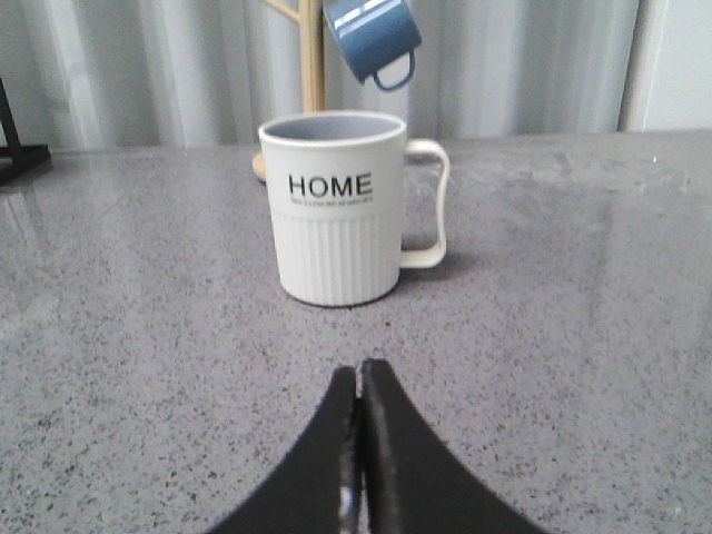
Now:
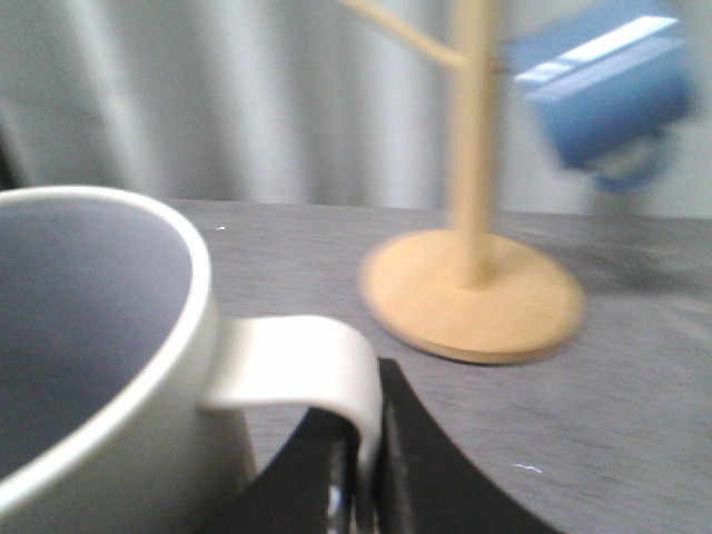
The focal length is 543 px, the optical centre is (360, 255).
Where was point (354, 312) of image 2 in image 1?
[243, 185]
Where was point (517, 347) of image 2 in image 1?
hidden
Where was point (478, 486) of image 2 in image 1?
on the gripper
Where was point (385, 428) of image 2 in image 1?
on the gripper
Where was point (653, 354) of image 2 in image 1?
[414, 186]
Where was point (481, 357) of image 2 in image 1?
hidden
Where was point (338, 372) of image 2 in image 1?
moved
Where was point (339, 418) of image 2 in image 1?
on the gripper
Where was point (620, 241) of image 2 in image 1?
hidden
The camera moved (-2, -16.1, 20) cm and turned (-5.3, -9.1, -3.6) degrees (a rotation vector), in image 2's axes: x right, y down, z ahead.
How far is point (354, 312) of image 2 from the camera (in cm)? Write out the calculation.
In image 1: (243, 185)
Lens distortion: small
Corrected for the turn = (243, 185) rotated by (5.3, 9.1, 3.6) degrees = (336, 131)
Shift in y = 131 - 312 = -181 px
Pixels from centre = 131 - 255 = -124 px
Depth = (focal length * move down - pixels from centre * move ahead) / shift = (543 * (-16.1) - (-124) * 20) / (-181) = (-8742.3 - (-2480)) / (-181) = -6262.3 / (-181) = 34.6 cm
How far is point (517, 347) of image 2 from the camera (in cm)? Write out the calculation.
In image 1: hidden, so can't triangulate
Depth by eye: about 28.9 cm
